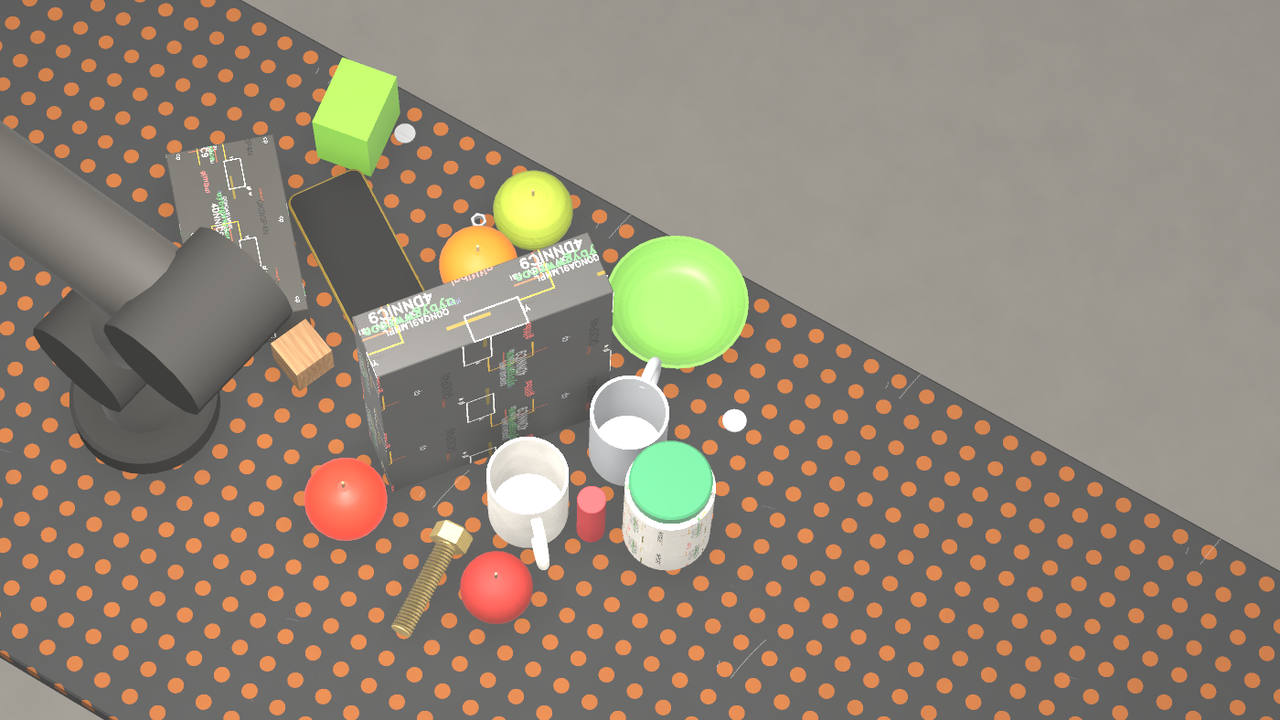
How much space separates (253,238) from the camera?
9.732 ft

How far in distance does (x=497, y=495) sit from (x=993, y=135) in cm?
119.1

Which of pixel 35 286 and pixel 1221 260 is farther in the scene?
pixel 1221 260

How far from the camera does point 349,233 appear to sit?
3.028 metres

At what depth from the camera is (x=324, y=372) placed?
2981 millimetres

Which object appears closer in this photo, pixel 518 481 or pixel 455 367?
pixel 455 367

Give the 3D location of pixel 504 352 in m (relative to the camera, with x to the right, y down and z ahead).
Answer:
(-0.113, -0.006, 2.741)

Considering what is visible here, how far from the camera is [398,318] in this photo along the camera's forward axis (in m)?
2.701

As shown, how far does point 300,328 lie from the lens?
9.705 ft

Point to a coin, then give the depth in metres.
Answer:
[734, 420], 2.976 metres

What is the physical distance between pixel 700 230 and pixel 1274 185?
688mm

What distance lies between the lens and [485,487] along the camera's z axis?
2.948m

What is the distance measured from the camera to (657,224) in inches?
152.34

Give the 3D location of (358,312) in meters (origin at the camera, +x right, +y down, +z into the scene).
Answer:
(-0.257, -0.043, 2.999)

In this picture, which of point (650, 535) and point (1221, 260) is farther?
point (1221, 260)

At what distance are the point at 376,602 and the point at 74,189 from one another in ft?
1.676

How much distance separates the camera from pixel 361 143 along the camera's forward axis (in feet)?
9.832

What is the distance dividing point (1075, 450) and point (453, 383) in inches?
47.79
